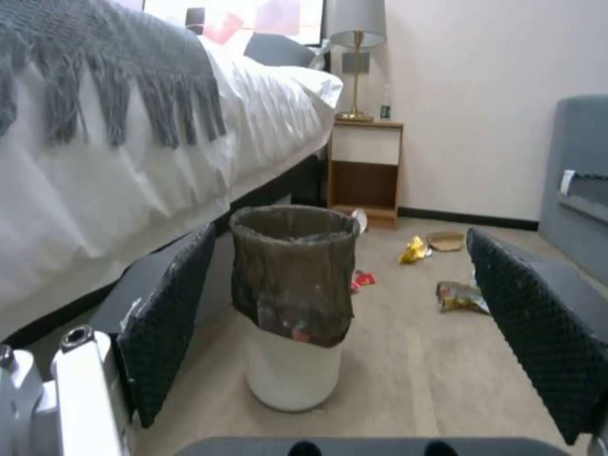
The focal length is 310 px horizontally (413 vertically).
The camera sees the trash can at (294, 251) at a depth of 47.7 centimetres.
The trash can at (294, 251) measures 20.4 centimetres across.
